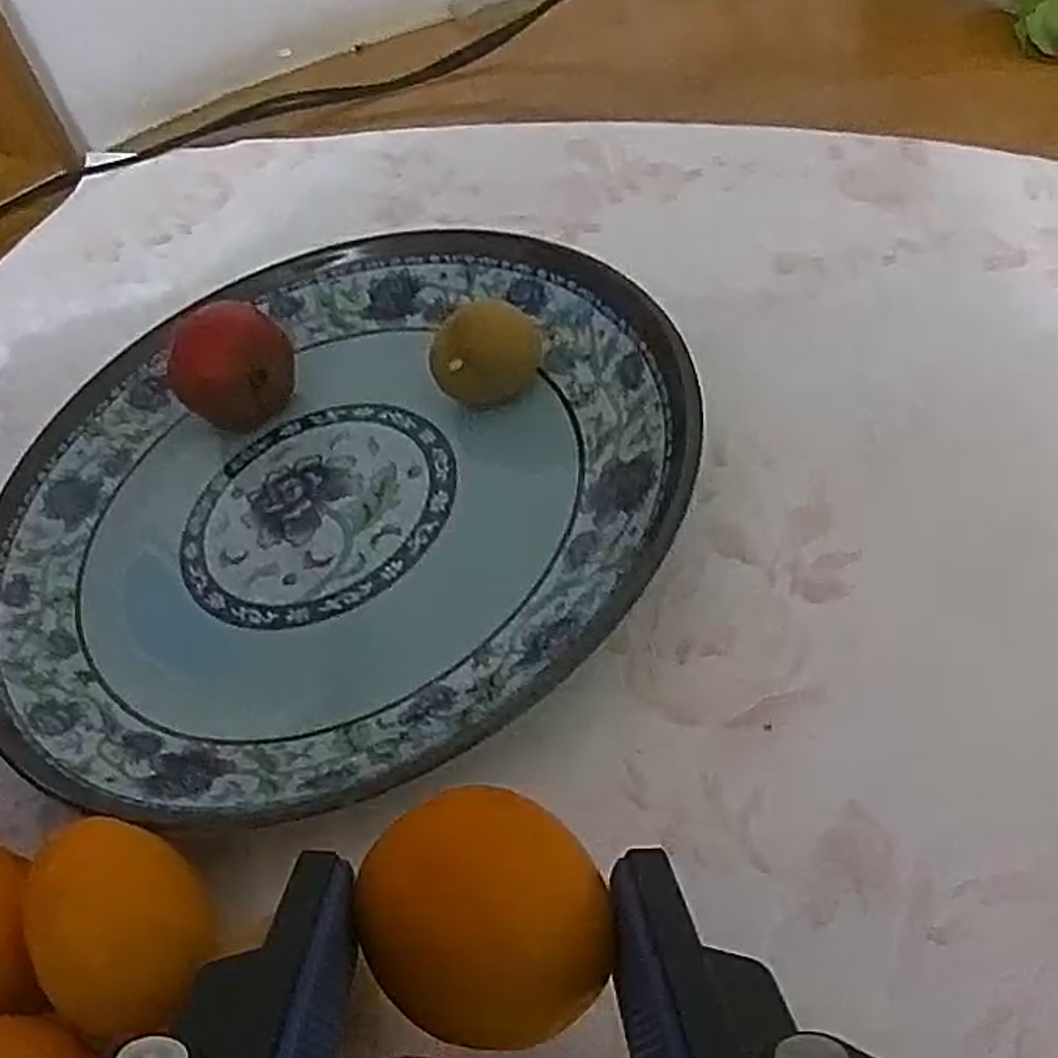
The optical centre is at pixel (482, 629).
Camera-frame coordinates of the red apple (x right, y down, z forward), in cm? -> [-6.1, -6.4, 22.2]
